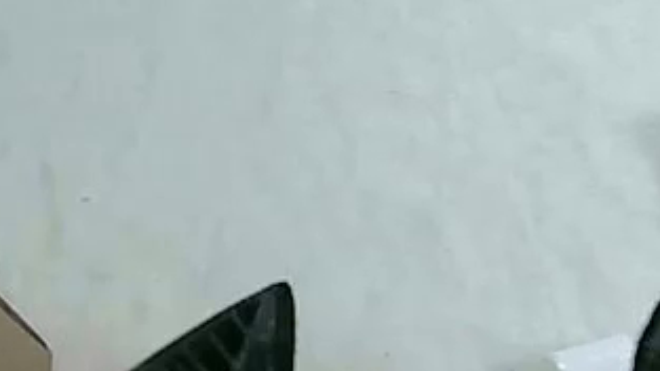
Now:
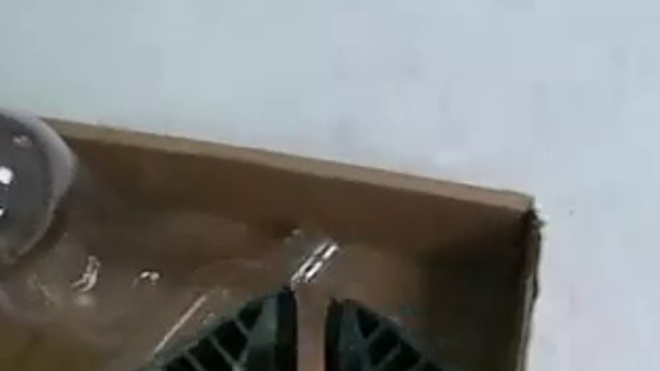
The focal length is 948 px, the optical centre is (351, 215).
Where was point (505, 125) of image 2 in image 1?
[19, 205]
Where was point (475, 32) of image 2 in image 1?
out of view
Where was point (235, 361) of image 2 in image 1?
on the gripper
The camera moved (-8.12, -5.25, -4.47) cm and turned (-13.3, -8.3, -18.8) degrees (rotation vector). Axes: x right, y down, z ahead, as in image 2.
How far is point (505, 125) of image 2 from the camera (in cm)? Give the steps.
In image 1: (19, 205)
Lens distortion: small
With the camera's turn undone = (19, 205) rotated by (13.3, 8.3, 18.8) degrees = (211, -98)
Shift in x = 211 − 505 = -294 px
Pixels from centre = 211 − 351 = -140 px
Depth = (focal length × move right − pixels from centre × move ahead) / shift = (948 × (-8.12) − (-140) × (-4.47)) / (-294) = (-7697.76 − 625.8) / (-294) = -8323.56 / (-294) = 28.3 cm
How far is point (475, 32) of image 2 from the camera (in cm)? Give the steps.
In image 1: out of view, so can't triangulate
Estimated depth ≈ 29.8 cm
